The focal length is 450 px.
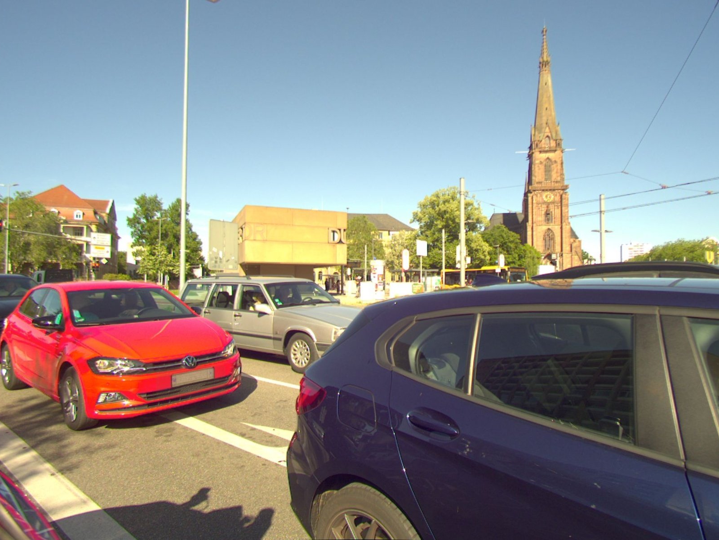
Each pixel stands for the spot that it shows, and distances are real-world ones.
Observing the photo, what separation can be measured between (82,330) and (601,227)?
3185 cm

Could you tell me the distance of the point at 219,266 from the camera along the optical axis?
14864 mm

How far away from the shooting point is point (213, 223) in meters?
14.7

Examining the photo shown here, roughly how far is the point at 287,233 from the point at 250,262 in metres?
3.95

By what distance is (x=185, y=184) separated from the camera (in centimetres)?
1642

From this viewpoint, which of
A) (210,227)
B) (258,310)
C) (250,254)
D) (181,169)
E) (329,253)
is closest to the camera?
(258,310)

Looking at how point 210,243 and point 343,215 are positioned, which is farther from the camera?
point 343,215

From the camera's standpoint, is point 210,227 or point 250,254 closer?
point 210,227

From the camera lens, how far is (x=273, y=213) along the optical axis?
38.5 m

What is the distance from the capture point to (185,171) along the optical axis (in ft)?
53.9

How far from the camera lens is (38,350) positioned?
4.97 metres

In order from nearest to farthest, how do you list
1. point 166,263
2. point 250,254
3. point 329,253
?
point 250,254, point 329,253, point 166,263

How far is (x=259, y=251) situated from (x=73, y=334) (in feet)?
111

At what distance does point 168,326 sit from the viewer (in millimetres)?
4979

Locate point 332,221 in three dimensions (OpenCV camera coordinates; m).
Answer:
(-2.42, -4.28, 40.46)

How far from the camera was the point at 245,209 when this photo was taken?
3773 centimetres

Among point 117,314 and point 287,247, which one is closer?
point 117,314

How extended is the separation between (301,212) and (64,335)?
35.3 meters

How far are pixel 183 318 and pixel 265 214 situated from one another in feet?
111

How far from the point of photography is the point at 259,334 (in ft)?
23.9

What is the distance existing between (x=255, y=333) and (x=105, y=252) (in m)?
44.7

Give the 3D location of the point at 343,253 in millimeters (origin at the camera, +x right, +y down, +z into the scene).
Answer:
(-1443, -1455, 40732)

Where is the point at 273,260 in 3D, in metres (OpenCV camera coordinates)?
(-7.29, -0.81, 38.39)
